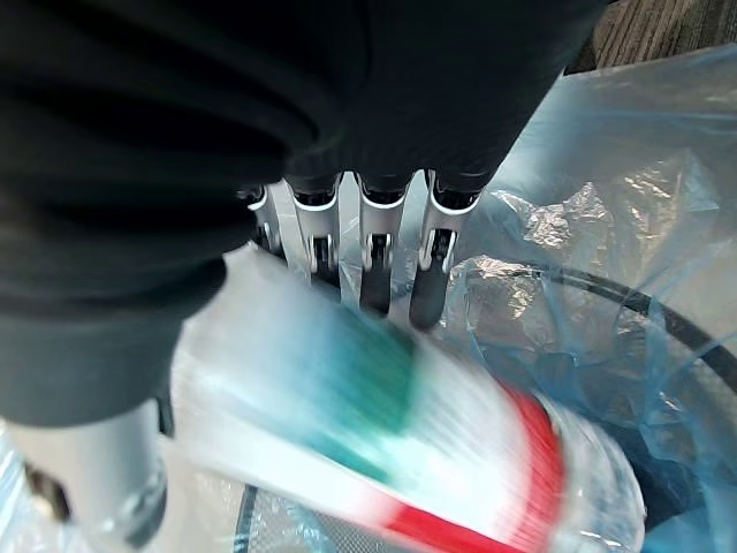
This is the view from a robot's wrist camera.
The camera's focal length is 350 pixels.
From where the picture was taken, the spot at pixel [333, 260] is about 14.7 cm away.
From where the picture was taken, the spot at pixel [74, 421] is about 6.2 cm away.
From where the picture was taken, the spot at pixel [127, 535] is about 7.8 cm away.
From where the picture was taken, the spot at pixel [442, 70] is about 6.2 cm away.
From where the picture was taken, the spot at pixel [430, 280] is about 15.0 cm away.
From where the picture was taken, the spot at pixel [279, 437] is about 11.5 cm away.
